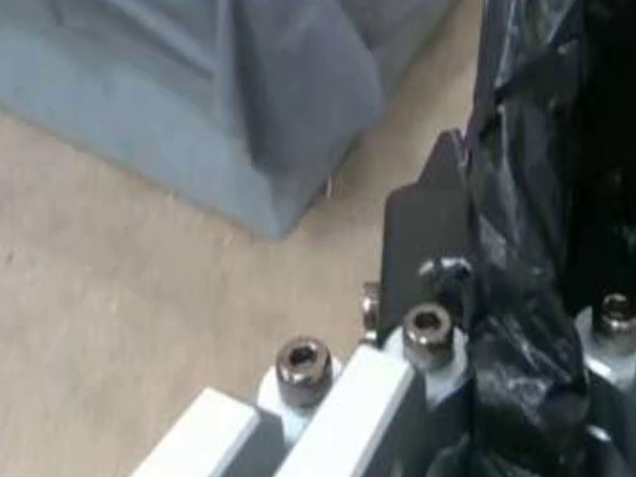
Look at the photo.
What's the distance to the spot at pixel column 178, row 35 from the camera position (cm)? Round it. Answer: 53 centimetres
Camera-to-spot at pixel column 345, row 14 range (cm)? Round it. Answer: 56 centimetres
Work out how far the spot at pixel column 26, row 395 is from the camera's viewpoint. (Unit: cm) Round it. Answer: 63 centimetres
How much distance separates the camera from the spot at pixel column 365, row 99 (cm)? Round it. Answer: 55 centimetres
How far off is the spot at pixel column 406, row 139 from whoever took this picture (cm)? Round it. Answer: 74 centimetres
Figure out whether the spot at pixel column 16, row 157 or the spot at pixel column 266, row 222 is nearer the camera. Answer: the spot at pixel column 266, row 222
